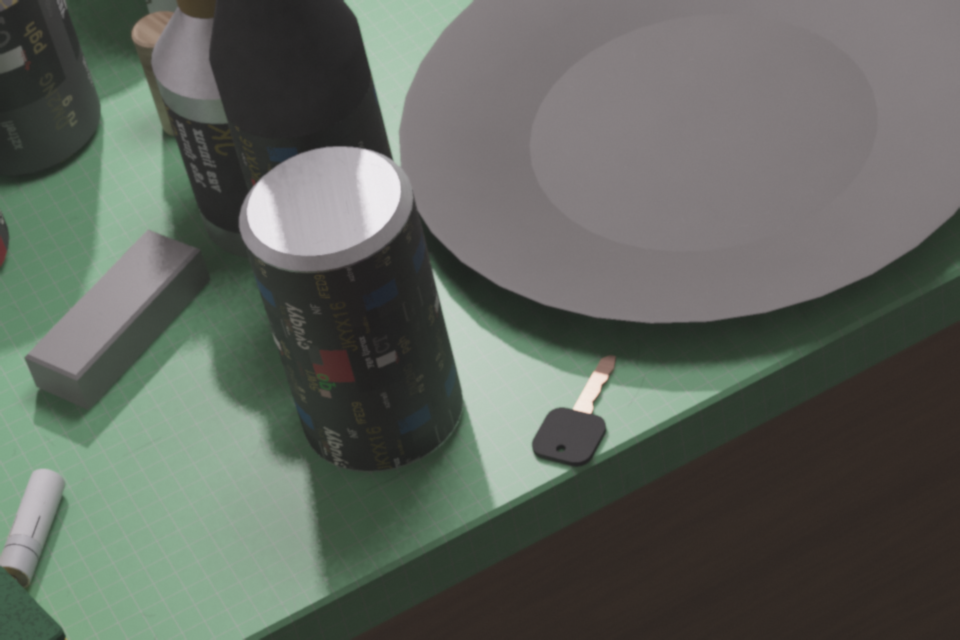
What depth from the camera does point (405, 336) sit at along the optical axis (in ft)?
3.294

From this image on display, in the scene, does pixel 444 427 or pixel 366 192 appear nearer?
pixel 366 192

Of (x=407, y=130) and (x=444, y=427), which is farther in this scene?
(x=407, y=130)

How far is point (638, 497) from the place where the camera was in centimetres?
225.4

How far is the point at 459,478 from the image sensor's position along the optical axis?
1.044 metres

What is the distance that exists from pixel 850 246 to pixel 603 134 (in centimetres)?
13.9

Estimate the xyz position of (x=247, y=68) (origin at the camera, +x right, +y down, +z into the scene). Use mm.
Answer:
(-88, -95, 1007)

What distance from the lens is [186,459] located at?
107.5 cm

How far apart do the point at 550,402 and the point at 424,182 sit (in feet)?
0.424

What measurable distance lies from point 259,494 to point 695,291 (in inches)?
7.63

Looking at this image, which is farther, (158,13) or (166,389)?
(158,13)

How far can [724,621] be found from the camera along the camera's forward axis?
2150 millimetres

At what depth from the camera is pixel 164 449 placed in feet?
3.545

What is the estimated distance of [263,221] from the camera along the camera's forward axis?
3.229 ft

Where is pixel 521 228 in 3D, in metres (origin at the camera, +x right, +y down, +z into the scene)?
(0.018, -0.039, 1.121)

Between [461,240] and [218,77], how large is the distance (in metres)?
0.142

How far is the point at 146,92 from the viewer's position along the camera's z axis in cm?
124.0
